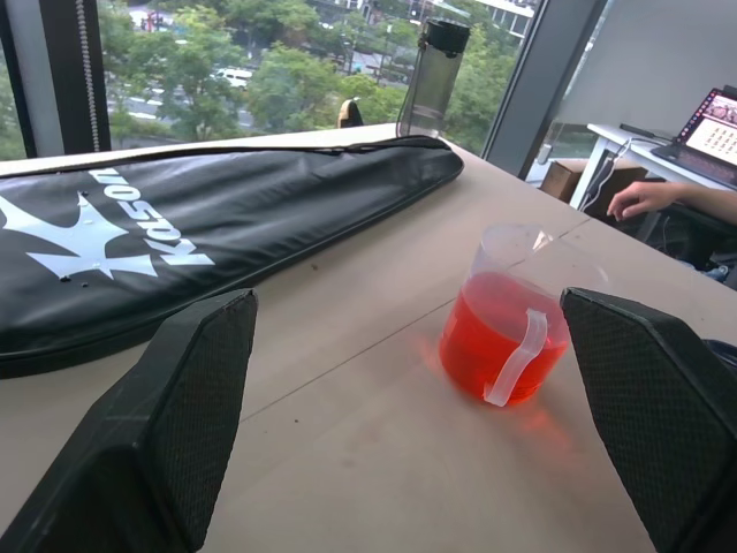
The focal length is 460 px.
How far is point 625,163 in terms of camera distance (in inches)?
46.08

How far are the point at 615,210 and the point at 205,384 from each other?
3.452 ft

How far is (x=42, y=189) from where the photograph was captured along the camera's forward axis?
13.65 inches

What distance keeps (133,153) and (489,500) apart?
43.8cm

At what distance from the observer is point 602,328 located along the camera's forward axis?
88 millimetres

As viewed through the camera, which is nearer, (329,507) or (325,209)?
(329,507)

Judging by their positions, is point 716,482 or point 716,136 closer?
point 716,482

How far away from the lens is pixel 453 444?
0.286m

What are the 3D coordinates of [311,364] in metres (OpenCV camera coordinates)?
(-0.041, 0.058, 0.312)

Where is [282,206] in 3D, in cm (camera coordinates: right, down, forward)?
(-8.3, -6.8, 42.4)

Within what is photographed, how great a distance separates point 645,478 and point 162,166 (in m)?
0.434

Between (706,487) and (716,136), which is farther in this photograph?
(716,136)

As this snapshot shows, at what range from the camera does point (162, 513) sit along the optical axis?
0.201 feet

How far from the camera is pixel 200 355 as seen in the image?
0.072 meters

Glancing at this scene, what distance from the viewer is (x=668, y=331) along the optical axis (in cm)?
7.3

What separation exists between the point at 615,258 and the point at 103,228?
1.784 feet

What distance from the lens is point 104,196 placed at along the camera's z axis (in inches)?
14.31
